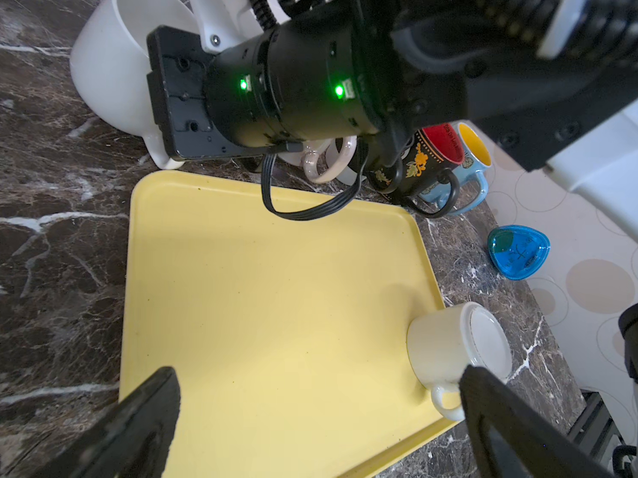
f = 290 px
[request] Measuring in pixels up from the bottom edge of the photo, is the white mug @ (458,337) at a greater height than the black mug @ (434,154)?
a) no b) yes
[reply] a)
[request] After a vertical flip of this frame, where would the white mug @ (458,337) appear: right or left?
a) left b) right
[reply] b)
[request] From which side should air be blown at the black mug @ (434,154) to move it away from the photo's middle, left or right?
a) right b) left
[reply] b)
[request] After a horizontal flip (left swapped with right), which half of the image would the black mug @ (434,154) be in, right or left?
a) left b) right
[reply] a)
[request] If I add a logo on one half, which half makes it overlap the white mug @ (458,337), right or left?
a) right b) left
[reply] a)
